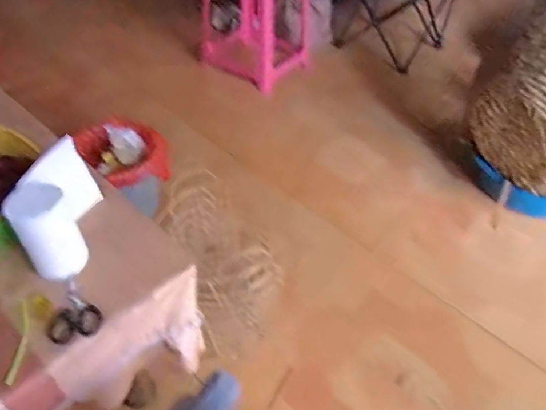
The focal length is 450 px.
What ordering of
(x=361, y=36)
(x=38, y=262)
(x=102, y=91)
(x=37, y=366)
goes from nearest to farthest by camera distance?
1. (x=37, y=366)
2. (x=38, y=262)
3. (x=102, y=91)
4. (x=361, y=36)

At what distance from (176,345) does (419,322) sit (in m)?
0.612

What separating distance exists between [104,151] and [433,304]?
94.9cm

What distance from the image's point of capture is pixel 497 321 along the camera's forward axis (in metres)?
1.017

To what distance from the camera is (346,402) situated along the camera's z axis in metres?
0.992

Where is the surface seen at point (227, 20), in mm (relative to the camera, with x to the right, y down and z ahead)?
(-200, -832, 2054)

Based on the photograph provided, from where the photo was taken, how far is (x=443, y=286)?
1.177 metres

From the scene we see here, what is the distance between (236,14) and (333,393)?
5.463ft

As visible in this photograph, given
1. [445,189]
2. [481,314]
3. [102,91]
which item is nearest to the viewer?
[481,314]

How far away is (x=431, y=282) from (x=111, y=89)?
153.2cm

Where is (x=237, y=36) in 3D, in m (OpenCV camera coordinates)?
(-0.156, -0.760, 2.050)

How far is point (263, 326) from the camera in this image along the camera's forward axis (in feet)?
3.754

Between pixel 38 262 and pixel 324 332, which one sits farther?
pixel 324 332

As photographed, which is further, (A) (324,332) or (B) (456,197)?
(B) (456,197)

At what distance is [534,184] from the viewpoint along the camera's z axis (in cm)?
124.1

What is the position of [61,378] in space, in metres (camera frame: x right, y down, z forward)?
(-0.277, 0.229, 0.603)

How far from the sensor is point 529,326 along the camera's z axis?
975 millimetres

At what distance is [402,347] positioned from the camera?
1032 millimetres

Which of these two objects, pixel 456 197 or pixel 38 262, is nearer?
pixel 38 262

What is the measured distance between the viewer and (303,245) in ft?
4.519

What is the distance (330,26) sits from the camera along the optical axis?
2222mm

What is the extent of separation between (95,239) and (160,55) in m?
1.429

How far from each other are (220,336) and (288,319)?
211mm
